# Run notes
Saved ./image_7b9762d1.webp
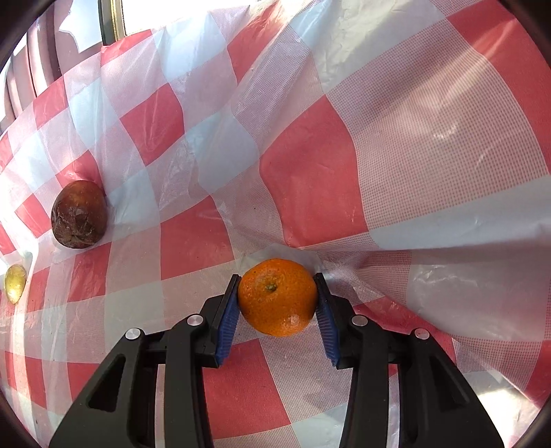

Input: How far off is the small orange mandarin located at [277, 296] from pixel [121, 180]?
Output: About 7.0 inches apart.
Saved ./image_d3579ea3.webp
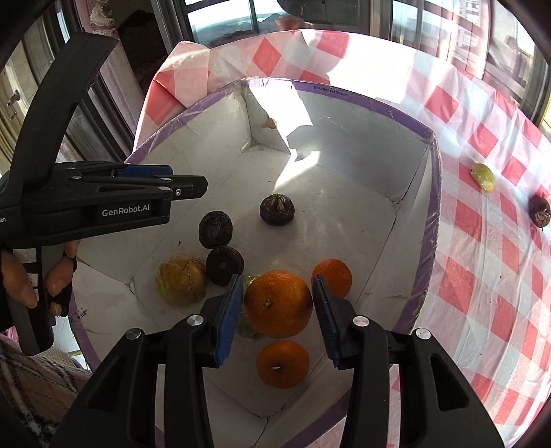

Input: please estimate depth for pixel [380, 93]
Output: The depth is 11.6 inches.
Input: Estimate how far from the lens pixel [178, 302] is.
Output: Maybe 7.8 inches.
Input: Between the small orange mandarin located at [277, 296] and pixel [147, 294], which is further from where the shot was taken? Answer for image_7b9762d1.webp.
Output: It's pixel [147, 294].
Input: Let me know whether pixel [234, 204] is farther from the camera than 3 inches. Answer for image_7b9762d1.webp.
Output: yes
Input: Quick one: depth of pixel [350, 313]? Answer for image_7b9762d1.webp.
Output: 3.2 inches from the camera.
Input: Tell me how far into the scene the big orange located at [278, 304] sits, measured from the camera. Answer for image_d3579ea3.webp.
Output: The camera is 3.6 inches from the big orange located at [278, 304].
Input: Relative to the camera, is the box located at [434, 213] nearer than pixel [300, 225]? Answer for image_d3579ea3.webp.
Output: yes
